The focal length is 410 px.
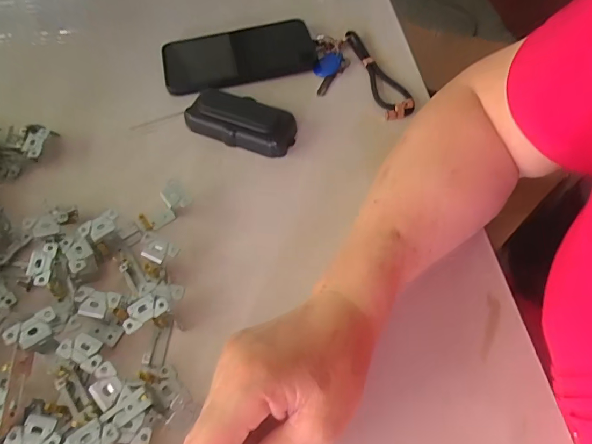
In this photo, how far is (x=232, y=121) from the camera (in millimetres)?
387

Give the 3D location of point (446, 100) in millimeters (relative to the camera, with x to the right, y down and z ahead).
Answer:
(122, -98, 332)

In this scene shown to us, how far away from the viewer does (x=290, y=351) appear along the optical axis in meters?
0.23

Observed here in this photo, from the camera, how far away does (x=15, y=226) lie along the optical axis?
13.64 inches

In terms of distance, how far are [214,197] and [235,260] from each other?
0.217ft

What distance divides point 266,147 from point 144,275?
0.516 feet

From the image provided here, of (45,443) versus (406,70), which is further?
(406,70)

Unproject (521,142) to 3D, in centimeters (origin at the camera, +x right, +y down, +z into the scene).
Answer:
(17.4, -6.1, 31.7)

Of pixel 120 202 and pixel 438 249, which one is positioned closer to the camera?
pixel 438 249

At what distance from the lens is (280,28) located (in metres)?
0.47

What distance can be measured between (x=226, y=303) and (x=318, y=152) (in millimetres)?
167

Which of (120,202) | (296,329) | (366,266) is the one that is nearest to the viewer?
(296,329)

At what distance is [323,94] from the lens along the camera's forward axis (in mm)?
432

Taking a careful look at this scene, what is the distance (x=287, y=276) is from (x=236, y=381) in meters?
0.12

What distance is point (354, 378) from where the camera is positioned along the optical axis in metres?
0.24

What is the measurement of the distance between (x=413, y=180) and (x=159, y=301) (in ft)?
0.68

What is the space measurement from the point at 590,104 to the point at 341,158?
7.80 inches

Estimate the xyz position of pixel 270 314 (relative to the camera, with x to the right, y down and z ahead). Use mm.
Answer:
(-19, 70, 312)

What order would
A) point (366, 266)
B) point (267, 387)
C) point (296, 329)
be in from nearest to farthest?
point (267, 387), point (296, 329), point (366, 266)

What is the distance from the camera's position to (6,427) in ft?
0.83

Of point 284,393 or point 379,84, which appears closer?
point 284,393

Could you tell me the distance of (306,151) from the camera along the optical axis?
0.40 meters

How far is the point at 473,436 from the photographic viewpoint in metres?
0.27
